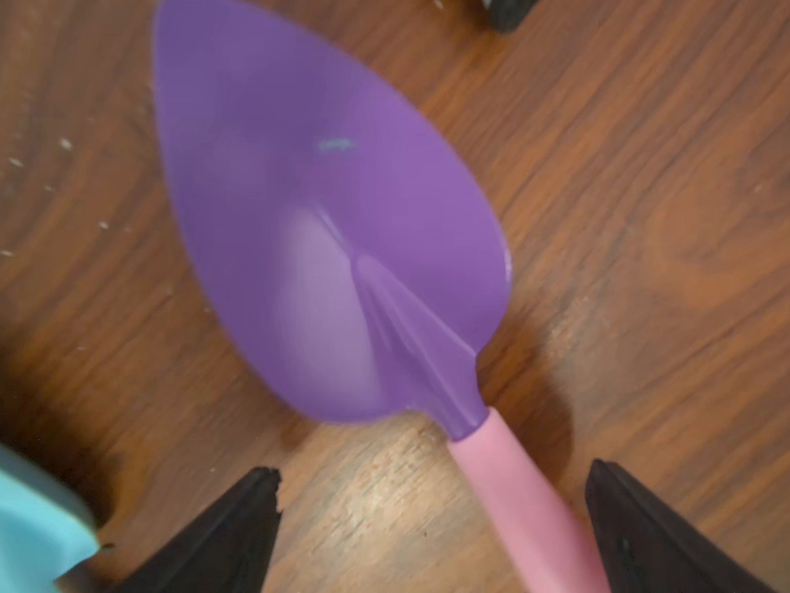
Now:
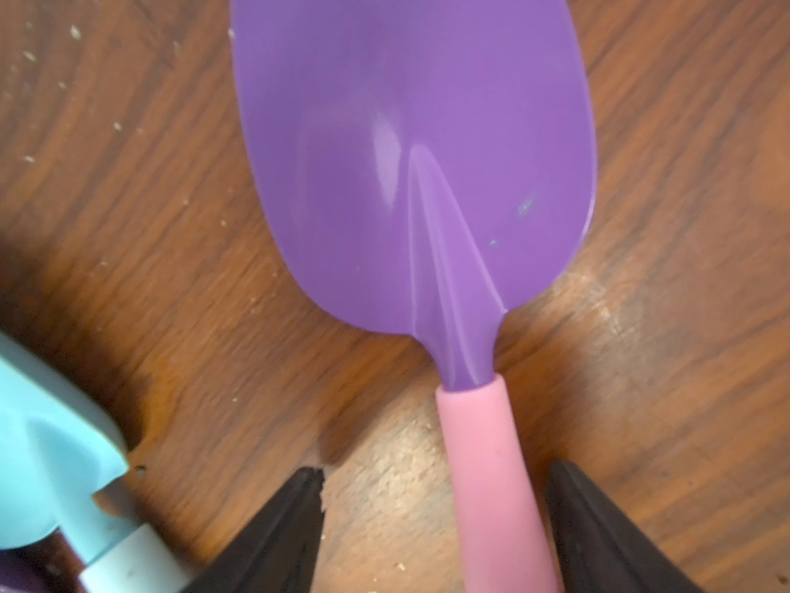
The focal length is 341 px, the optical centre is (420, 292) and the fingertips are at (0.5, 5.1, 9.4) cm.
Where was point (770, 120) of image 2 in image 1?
[649, 230]
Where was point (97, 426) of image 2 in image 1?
[69, 509]
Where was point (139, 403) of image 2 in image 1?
[110, 481]
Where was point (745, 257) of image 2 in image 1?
[640, 328]
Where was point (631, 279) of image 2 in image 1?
[559, 347]
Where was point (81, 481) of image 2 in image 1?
[42, 567]
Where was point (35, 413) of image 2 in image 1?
out of view
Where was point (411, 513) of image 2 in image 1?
[382, 561]
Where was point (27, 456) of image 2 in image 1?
out of view
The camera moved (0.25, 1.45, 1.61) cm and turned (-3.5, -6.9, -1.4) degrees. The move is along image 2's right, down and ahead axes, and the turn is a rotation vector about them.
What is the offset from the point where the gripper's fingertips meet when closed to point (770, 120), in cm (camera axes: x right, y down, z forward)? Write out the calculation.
Match in image 1: (649, 230)
Lens distortion: small
With the camera's turn undone = (649, 230) rotated by (3.5, 6.9, 1.4) degrees = (720, 208)
Parallax in y = 208 − 120 = 88 px
Pixels from centre = 208 − 292 = -84 px
Depth = (focal length × move down − pixels from centre × move ahead) ÷ parallax = (341 × 1.45 − (-84) × 1.61) ÷ 88 = (494.45 − (-135.24)) ÷ 88 = 629.69 ÷ 88 = 7.2 cm
Right of the camera ≈ 7.5 cm
Down from the camera ≈ -3.4 cm
From the fingertips = (right, down, depth) − fingertips = (7.5, -3.4, 7.2) − (0.5, 5.1, 9.4) = (7.0, -8.5, -2.2) cm
Between the fingers? no
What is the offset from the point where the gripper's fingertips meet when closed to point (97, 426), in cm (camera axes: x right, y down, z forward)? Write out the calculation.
Match in image 1: (69, 509)
Lens distortion: small
With the camera's turn undone = (69, 509) rotated by (3.5, 6.9, 1.4) degrees = (150, 454)
Parallax in x = 150 − 97 = 53 px
Pixels from centre = 150 − 420 = -270 px
Depth = (focal length × move right − pixels from centre × move ahead) ÷ parallax = (341 × 0.25 − (-270) × 1.61) ÷ 53 = (85.25 − (-434.7)) ÷ 53 = 519.95 ÷ 53 = 9.8 cm
Right of the camera ≈ -9.3 cm
Down from the camera ≈ 3.6 cm
From the fingertips = (right, down, depth) − fingertips = (-9.3, 3.6, 9.8) − (0.5, 5.1, 9.4) = (-9.8, -1.5, 0.4) cm
Between the fingers? no
